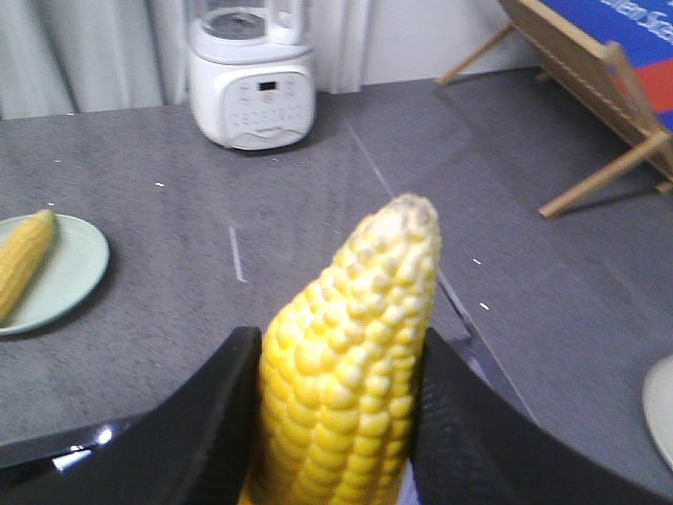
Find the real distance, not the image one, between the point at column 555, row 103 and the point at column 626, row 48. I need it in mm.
About 291 millimeters, straight-line.

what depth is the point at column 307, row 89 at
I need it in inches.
The point at column 307, row 89 sits about 33.0 inches away.

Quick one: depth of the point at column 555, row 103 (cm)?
Depth: 110.0 centimeters.

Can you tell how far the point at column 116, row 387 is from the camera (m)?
I'd say 0.561 meters.

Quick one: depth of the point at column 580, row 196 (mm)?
I'd say 801 millimeters.

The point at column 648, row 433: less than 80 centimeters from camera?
Yes

